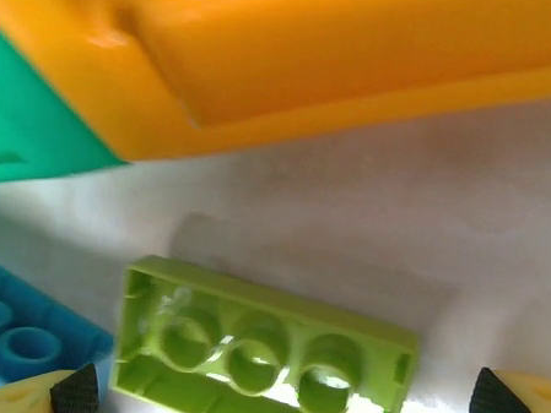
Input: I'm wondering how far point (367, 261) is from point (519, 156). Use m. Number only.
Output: 0.037
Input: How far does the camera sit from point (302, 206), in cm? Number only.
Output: 10.7
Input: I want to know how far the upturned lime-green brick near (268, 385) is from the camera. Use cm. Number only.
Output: 10.4
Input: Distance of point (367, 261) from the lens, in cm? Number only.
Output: 10.5
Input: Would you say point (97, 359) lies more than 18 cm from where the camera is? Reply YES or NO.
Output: NO
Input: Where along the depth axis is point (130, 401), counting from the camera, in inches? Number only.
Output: 5.1
